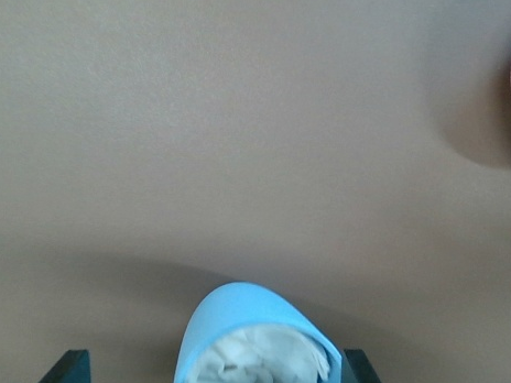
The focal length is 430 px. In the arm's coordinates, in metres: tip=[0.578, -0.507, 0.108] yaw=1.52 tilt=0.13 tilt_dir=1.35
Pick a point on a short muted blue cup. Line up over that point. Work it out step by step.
Short muted blue cup: pixel (238, 305)
Where the gripper would land: (213, 333)
Error right in the picture ≈ 0.015 m
Error up in the picture ≈ 0.000 m
Picture right, in the arm's axes = (cos(yaw), sin(yaw)) = (cos(1.52), sin(1.52)) = (0.051, 0.999)
Picture up, in the arm's axes = (-sin(yaw), cos(yaw)) = (-0.999, 0.051)
Move = error right * picture right + error up * picture up = 0.015 * (0.051, 0.999) + 0.000 * (-0.999, 0.051) = (0.001, 0.015) m
Target = tip + move = (0.578, -0.507) + (0.001, 0.015) = (0.579, -0.492) m
Distance to move = sqrt(0.001^2 + 0.015^2) = 0.015 m
Lined up before the move (within 0.02 m)? 0.015 < 0.02, so yes
